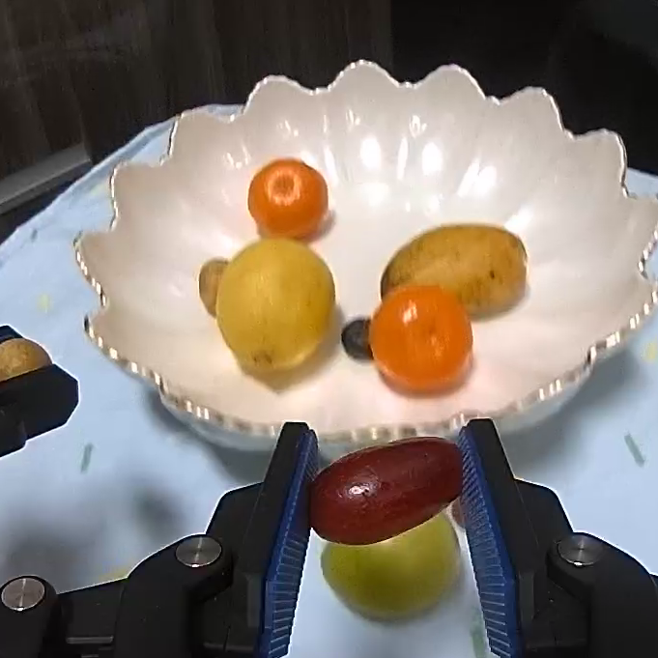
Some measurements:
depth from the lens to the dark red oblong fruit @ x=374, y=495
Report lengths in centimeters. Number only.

10.2

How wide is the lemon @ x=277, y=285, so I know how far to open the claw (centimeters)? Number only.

5.2

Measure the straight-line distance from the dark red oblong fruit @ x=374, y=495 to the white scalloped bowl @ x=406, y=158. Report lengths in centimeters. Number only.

30.2

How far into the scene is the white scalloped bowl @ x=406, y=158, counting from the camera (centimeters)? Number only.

38.0

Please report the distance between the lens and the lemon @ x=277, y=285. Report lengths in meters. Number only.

0.251

